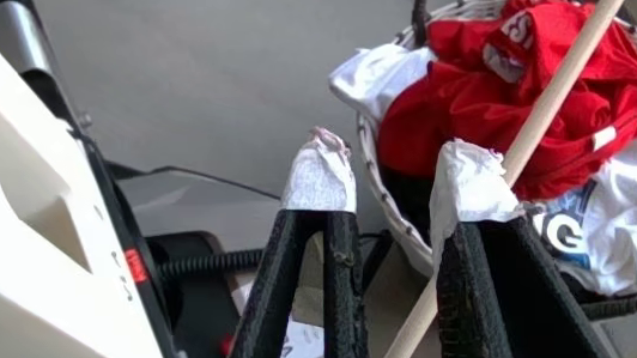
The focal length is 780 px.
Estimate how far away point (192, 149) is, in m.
1.148
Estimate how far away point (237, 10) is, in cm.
122.3
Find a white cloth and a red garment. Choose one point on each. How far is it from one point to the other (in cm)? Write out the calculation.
White cloth: at (369, 79), depth ≈ 79.5 cm
Red garment: at (465, 103), depth ≈ 71.9 cm
Gap in the image plane ≈ 9.0 cm
Depth gap = 79.5 - 71.9 = 7.6 cm
Distance = sqrt(gap in the image plane^2 + depth gap^2) = sqrt(9.0^2 + 7.6^2) = 11.8 cm
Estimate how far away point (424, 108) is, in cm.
76.5
